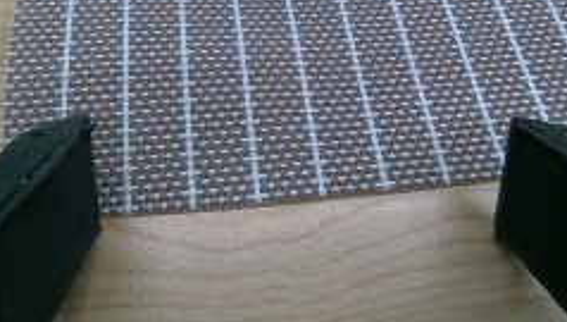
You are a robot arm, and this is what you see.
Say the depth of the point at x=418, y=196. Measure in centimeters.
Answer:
Approximately 10.6 cm.
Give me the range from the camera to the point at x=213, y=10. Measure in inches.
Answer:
Approximately 4.7 in.
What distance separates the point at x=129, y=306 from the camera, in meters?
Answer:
Approximately 0.095 m.
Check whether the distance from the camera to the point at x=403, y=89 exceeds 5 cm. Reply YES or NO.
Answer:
YES.
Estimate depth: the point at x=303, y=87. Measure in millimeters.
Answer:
Approximately 114 mm.
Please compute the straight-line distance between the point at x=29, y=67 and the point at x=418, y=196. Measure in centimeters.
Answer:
Approximately 8.9 cm.
